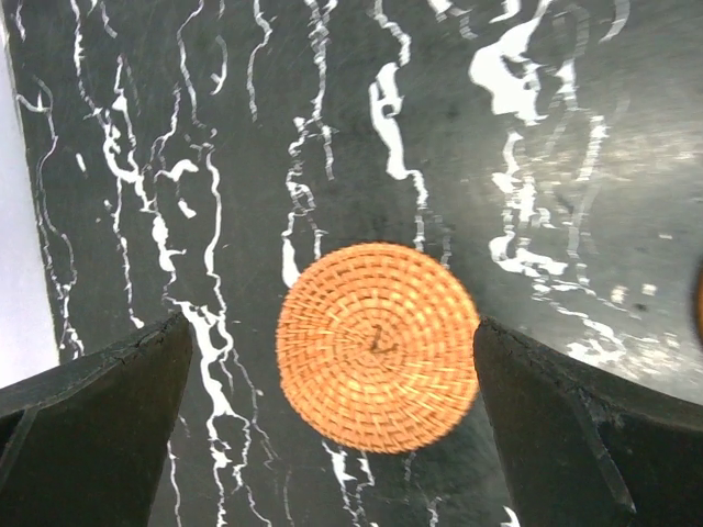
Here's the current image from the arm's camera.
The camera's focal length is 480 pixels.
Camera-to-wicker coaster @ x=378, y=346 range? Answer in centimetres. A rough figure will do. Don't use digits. twenty-two centimetres
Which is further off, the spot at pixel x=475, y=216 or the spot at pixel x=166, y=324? the spot at pixel x=475, y=216
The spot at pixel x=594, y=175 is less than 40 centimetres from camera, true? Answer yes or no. yes
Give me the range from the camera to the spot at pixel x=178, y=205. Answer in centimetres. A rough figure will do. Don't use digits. twenty-four centimetres
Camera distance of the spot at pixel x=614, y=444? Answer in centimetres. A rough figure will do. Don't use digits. eight centimetres
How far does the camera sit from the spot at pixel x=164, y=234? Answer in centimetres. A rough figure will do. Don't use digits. twenty-five centimetres
